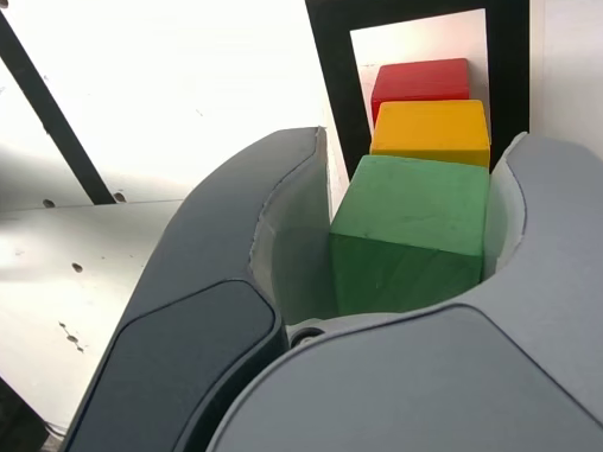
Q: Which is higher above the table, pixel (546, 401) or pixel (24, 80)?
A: pixel (546, 401)
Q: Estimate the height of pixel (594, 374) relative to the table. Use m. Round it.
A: 0.18
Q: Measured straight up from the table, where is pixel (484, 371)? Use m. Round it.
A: 0.18
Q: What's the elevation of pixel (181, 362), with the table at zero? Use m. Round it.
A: 0.18
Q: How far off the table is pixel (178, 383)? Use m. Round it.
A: 0.19
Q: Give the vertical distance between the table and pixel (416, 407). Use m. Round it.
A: 0.19
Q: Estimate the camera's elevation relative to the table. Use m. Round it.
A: 0.22
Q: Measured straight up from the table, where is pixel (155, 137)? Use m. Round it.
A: 0.00
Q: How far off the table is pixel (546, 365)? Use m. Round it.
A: 0.18
